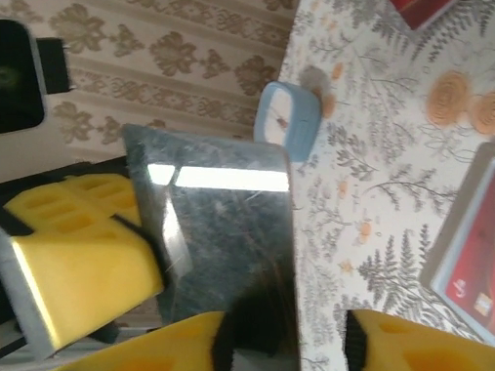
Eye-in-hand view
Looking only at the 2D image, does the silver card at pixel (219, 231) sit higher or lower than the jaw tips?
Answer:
higher
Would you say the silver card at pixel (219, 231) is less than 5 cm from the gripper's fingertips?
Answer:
yep
